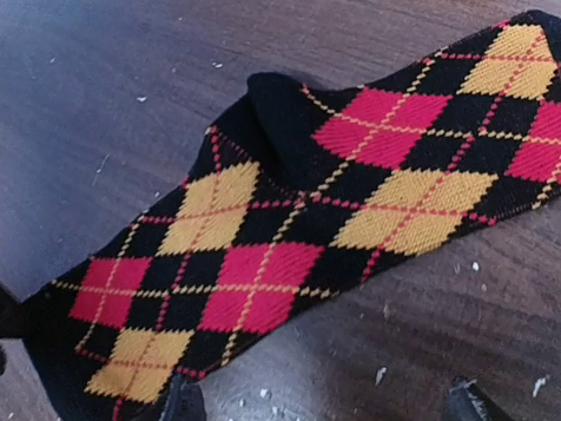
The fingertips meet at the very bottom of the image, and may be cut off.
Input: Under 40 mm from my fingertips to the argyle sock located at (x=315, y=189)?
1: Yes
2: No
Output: 2
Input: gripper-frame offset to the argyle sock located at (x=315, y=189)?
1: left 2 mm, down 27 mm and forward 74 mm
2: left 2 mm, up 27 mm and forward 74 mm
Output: 2
